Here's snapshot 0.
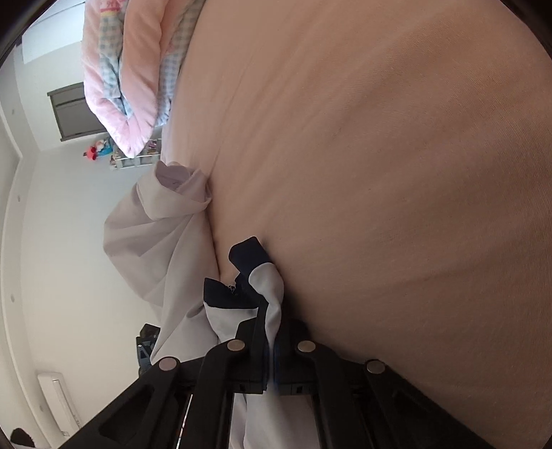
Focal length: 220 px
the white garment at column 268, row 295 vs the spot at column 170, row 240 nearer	white garment at column 268, row 295
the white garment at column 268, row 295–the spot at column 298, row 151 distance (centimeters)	6.6
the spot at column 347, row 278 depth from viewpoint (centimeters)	7.2
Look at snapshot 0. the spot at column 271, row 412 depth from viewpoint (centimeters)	7.4
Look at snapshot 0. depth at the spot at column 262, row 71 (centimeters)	10.7
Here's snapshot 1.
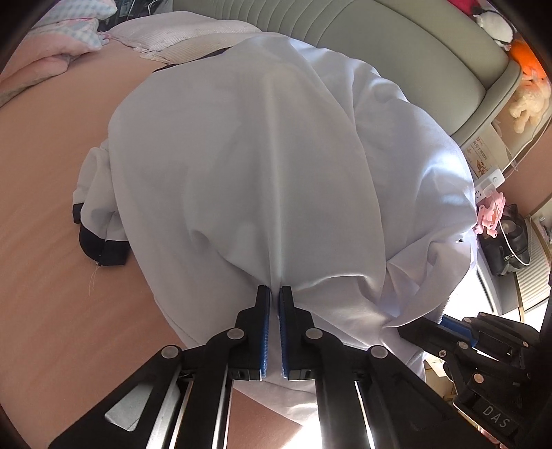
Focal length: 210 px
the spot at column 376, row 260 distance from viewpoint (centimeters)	11.7
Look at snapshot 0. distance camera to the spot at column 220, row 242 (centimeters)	20.2
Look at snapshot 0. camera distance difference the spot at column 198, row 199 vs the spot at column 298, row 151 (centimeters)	11.3
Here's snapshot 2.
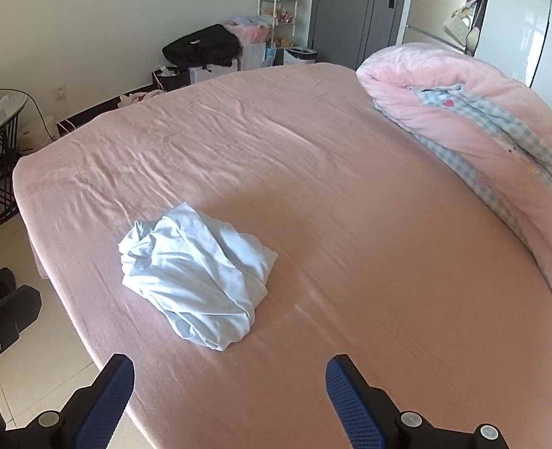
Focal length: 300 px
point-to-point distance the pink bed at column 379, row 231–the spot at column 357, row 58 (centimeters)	238.5
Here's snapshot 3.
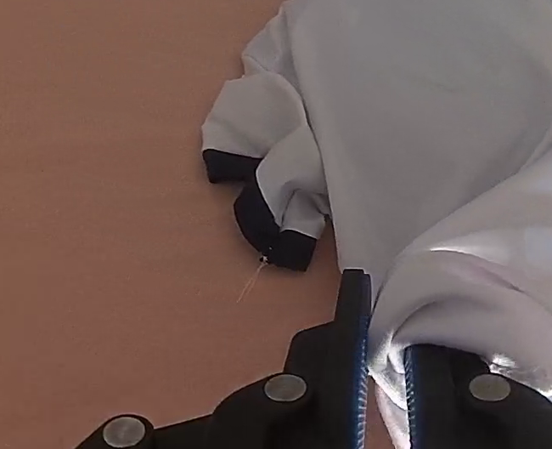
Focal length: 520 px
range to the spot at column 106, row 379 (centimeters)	23.6
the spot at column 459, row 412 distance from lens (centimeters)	7.8
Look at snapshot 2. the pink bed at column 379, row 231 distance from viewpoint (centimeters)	54.1
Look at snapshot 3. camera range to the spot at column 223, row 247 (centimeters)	28.9
